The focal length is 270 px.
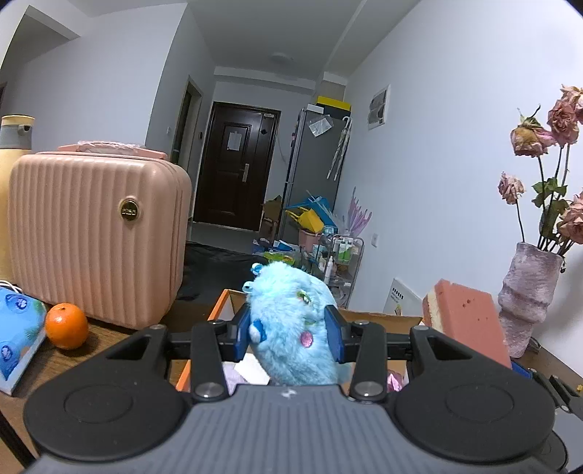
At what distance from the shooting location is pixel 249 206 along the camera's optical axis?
4.642 m

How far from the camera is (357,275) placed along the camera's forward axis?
200.8 cm

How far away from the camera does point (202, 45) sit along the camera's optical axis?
277.6 centimetres

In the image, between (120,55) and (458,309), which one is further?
(120,55)

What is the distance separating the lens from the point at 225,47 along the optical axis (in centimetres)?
297.7

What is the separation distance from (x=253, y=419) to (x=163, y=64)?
9.446ft

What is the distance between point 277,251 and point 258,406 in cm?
276.0

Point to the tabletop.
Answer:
(109,339)

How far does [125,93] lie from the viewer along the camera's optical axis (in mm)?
2003

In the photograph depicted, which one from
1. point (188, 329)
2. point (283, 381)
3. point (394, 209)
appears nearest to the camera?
point (283, 381)

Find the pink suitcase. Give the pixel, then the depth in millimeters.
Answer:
(95, 233), 280 millimeters

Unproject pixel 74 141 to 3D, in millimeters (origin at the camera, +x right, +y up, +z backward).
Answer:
(-2239, 1062, -2014)

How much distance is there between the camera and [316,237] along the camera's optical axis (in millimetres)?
2426

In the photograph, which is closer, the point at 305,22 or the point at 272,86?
the point at 305,22

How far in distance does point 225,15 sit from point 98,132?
1.832 metres

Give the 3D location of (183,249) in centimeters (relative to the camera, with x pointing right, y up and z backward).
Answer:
(-17.5, -1.0, -42.4)

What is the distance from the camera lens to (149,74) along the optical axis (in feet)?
6.540

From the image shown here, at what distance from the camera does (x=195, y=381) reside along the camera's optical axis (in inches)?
2.49

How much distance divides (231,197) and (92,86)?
297.9 cm

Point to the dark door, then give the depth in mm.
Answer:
[233,168], 4445 mm

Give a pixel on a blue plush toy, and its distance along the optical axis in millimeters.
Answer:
(292, 328), 129 millimeters
